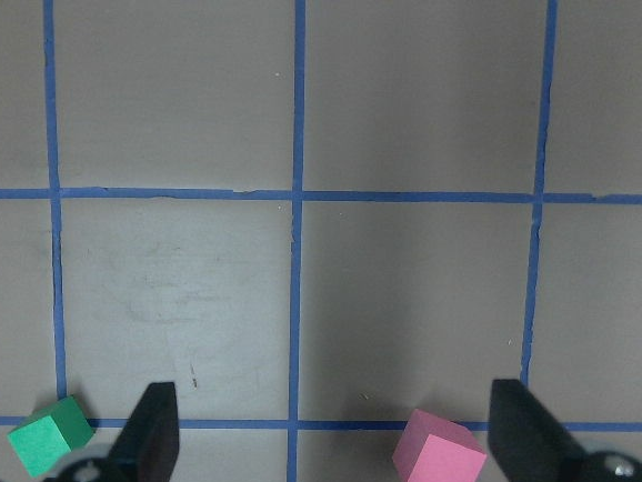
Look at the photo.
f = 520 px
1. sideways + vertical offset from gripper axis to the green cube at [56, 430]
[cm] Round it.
left: 24 centimetres / down: 18 centimetres
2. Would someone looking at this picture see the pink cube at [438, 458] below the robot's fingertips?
yes
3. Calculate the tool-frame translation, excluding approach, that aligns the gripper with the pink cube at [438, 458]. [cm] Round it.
right: 11 centimetres / down: 20 centimetres
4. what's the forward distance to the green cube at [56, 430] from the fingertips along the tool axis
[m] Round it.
0.29 metres
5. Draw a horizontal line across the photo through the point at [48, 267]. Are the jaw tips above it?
no
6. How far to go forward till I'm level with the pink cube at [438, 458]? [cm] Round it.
29 centimetres
